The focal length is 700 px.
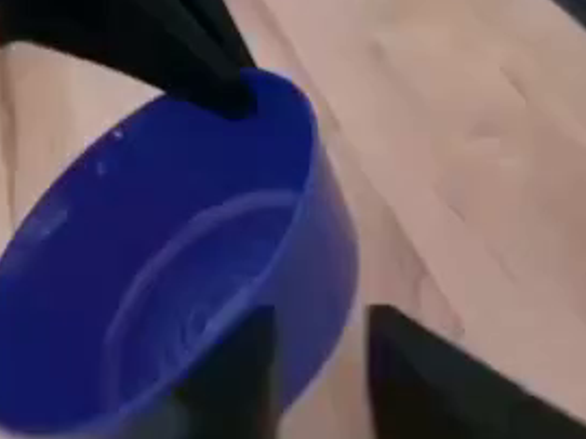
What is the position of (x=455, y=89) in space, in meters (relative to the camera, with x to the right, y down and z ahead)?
(0.088, -0.071, 0.385)

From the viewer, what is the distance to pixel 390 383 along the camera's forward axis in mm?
89

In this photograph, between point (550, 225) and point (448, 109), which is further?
point (448, 109)

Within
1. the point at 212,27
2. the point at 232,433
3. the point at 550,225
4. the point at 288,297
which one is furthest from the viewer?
the point at 550,225

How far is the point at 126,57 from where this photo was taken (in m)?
0.208

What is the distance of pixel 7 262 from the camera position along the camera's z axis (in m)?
0.204

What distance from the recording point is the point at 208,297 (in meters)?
0.213

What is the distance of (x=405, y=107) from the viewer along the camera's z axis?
15.07 inches

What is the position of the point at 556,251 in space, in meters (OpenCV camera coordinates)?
(0.114, 0.014, 0.309)

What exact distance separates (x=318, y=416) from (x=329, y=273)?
0.448 ft

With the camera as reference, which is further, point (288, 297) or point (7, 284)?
point (7, 284)

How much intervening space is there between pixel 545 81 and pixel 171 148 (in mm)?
238

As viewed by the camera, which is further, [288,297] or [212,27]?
[212,27]

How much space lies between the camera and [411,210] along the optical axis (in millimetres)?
337

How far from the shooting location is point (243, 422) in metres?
0.068

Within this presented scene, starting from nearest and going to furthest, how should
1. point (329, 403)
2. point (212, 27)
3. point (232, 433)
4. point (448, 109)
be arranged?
point (232, 433), point (212, 27), point (329, 403), point (448, 109)

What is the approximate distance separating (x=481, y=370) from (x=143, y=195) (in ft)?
0.542

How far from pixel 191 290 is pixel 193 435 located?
155 millimetres

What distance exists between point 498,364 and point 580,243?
71 millimetres

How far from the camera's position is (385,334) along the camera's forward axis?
96 millimetres

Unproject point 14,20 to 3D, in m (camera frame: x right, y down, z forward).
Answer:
(-0.079, -0.056, 0.194)

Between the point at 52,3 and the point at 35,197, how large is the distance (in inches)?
8.15

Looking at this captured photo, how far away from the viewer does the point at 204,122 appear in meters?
0.221
